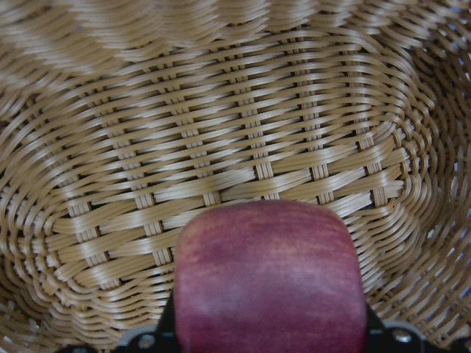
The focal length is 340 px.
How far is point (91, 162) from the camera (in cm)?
17.0
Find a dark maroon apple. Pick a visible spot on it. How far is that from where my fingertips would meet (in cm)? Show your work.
Where the fingertips would meet: at (262, 302), depth ≈ 16.0 cm
Dark maroon apple: at (268, 281), depth ≈ 12.0 cm
Ahead = object depth − fingertip depth = 12.0 − 16.0 = -4.0 cm
Right of the fingertips ≈ -0.1 cm
Down from the fingertips ≈ -2.2 cm
Distance = √(ahead² + right² + down²) = √((-4.0)² + (-0.1)² + (-2.2)²) = 4.6 cm
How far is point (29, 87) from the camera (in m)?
0.150
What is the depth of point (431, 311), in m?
0.203
